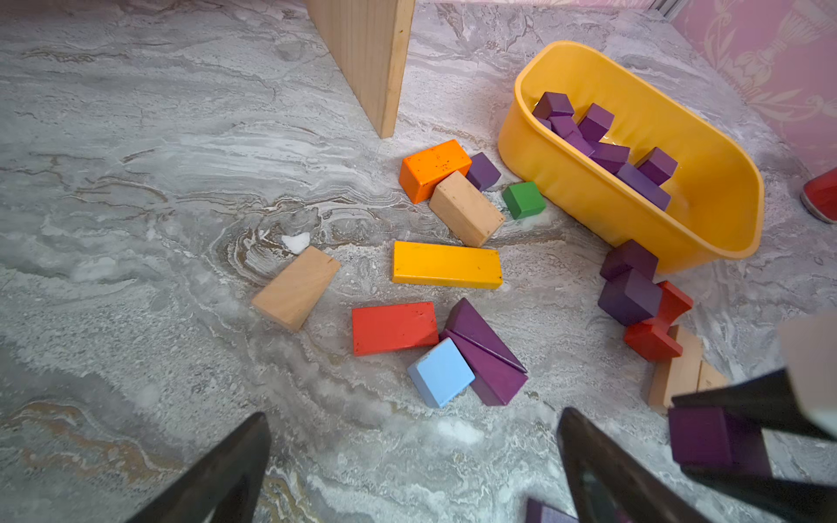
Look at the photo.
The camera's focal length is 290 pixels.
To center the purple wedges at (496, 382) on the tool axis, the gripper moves 5.3 cm to the right and 6.7 cm down.
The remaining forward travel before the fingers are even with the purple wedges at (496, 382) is 7.4 cm.
